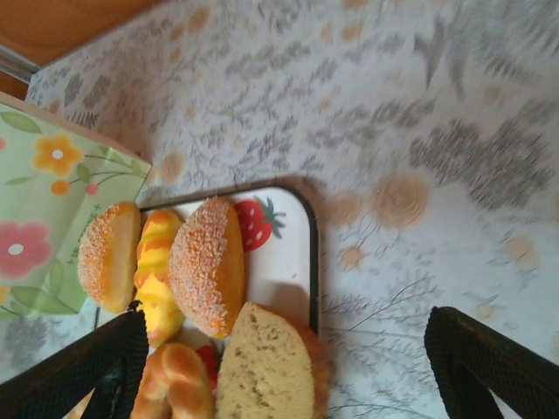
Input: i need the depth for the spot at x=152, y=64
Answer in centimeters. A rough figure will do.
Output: 47 cm
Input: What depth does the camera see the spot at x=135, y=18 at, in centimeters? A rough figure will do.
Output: 53 cm
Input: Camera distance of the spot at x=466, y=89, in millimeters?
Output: 234 mm
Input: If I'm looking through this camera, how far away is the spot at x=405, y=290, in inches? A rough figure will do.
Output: 9 in
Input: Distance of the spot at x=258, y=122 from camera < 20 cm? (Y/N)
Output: N
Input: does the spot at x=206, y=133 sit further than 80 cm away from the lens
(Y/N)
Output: N
